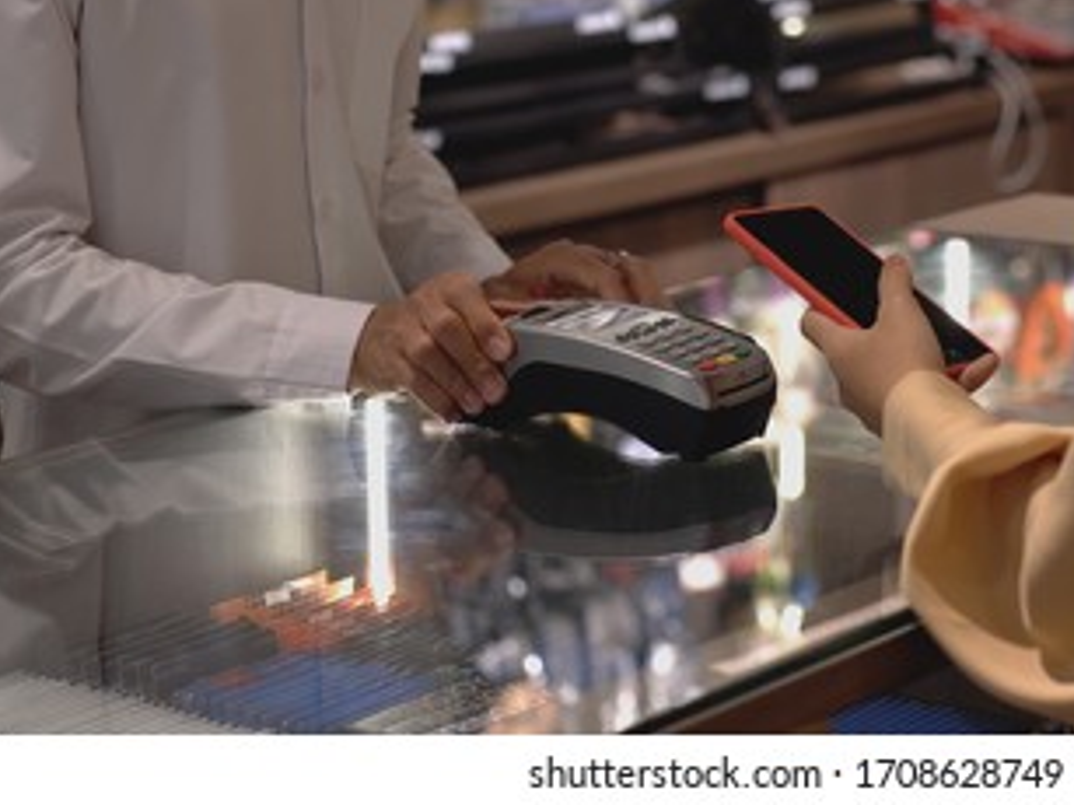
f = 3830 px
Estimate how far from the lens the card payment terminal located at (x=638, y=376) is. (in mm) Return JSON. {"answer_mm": 2142}
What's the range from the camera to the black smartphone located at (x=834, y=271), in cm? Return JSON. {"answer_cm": 207.9}
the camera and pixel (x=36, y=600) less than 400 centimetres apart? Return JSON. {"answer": true}
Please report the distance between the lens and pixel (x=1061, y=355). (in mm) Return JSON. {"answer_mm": 2405}
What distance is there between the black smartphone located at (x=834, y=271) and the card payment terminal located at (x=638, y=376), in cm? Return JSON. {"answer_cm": 13.9}
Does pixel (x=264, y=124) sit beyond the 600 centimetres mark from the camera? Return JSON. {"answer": false}
